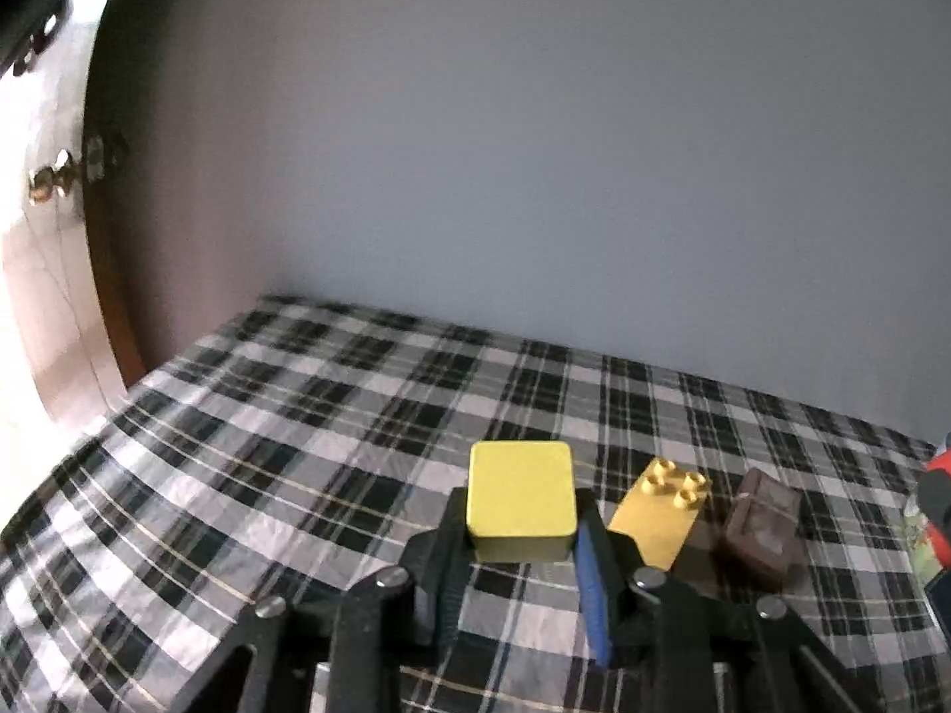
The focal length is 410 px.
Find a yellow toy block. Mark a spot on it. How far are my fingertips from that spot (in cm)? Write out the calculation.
Where the fingertips would meet: pixel (519, 503), depth ≈ 13.1 cm
Yellow toy block: pixel (523, 500), depth ≈ 10.5 cm
Ahead = object depth - fingertip depth = 10.5 - 13.1 = -2.6 cm
Right of the fingertips ≈ 0.1 cm
Down from the fingertips ≈ -0.7 cm
Straight-line distance = √(ahead² + right² + down²) = √((-2.6)² + 0.1² + (-0.7)²) = 2.7 cm
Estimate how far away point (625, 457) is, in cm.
24.8
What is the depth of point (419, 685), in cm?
12.1
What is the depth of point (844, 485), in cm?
24.3
